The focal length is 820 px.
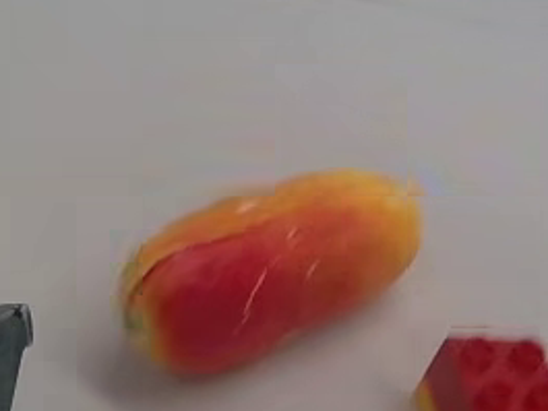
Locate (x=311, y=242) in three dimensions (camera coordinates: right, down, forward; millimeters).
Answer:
(10, 11, 223)

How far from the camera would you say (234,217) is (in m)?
0.219

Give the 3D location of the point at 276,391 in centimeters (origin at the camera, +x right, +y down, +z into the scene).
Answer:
(0.1, 5.3, 22.8)

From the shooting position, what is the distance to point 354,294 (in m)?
0.236

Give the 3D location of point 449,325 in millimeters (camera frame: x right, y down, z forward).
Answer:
(57, 39, 263)

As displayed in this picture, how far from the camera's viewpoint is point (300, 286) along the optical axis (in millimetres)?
220

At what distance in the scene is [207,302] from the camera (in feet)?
0.668

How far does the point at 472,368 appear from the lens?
21.7cm

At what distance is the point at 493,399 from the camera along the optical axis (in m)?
0.211

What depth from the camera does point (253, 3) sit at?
1.316 feet

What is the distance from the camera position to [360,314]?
0.256 metres

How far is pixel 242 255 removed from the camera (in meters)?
0.211
